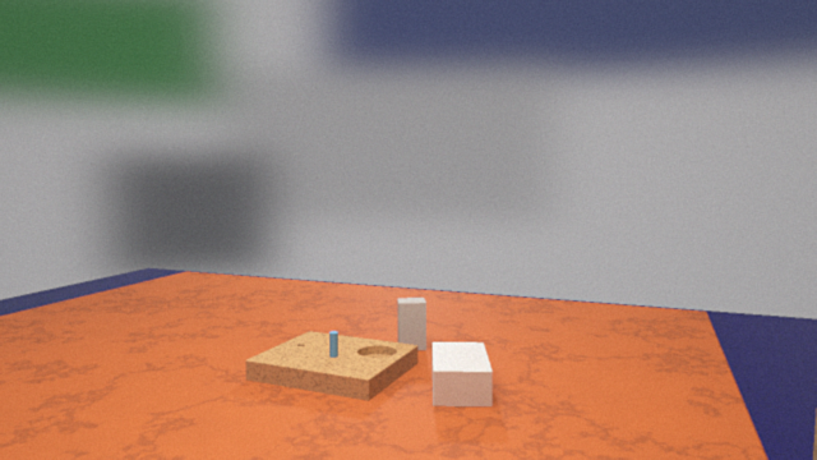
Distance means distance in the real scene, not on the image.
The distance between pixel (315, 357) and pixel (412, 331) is 125 millimetres.
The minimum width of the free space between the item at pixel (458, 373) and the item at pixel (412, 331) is 75 millimetres.
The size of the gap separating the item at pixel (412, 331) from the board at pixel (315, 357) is 29 millimetres.
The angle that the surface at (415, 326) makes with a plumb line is 0 degrees.
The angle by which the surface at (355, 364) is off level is 0 degrees.
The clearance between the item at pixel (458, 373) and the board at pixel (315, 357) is 25 millimetres.
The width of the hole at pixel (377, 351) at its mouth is 40 millimetres.
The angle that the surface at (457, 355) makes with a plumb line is 90 degrees.
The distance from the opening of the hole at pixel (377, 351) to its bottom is 9 millimetres.
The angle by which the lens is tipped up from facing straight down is 84 degrees.
